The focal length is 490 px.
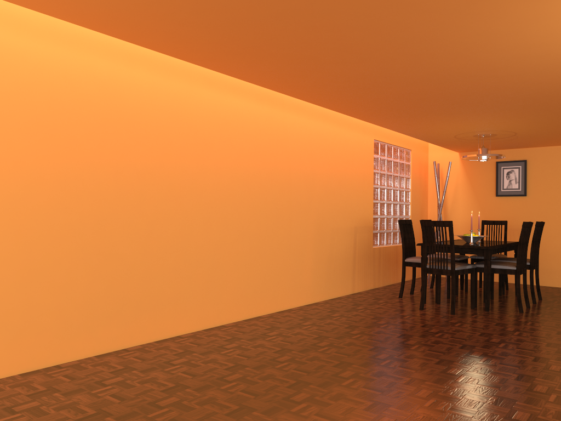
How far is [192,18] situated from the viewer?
2.19 m

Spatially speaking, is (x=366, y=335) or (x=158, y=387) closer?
(x=158, y=387)

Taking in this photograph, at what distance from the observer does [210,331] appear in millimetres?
3452

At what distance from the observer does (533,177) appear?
6.07 metres

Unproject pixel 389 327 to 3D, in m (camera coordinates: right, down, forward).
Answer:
(0.82, 0.88, 3.64)

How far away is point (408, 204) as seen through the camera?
638cm

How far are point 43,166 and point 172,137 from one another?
911 millimetres

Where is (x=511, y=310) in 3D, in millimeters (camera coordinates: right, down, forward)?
(2076, 899, 4367)

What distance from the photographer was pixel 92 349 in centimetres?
281

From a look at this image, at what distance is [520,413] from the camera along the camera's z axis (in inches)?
81.6

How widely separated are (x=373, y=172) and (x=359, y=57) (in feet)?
9.70

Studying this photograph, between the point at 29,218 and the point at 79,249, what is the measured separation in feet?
1.08

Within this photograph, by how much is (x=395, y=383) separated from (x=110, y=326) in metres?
1.67

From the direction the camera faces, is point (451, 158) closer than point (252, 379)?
No

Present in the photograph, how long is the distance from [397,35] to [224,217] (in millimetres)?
1867

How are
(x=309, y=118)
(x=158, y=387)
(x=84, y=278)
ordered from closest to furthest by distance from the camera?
(x=158, y=387), (x=84, y=278), (x=309, y=118)

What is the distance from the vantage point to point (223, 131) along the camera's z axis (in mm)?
3654

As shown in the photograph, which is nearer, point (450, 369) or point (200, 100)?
point (450, 369)

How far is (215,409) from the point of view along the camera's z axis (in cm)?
207

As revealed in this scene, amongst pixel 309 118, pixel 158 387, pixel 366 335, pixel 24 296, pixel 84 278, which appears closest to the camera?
pixel 158 387

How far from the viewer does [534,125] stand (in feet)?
15.1

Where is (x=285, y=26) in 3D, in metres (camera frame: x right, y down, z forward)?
(0.02, -0.86, 2.27)

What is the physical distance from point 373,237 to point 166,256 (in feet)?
9.89
